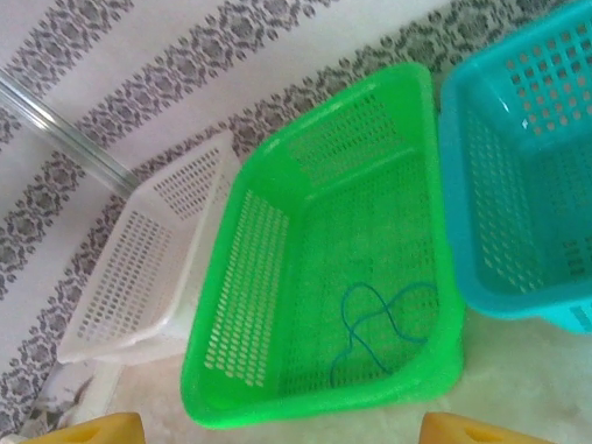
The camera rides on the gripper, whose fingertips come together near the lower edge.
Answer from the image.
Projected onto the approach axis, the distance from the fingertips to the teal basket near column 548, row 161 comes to 33.2 cm.
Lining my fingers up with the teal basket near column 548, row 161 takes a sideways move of 23.8 cm to the right.
